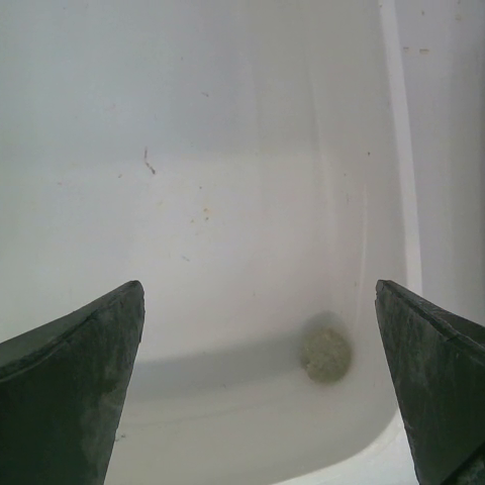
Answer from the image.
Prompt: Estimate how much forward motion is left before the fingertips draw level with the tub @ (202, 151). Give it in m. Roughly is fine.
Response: Estimated 0.13 m.

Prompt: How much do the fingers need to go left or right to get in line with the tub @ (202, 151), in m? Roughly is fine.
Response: Best guess: 0.04 m to the left.

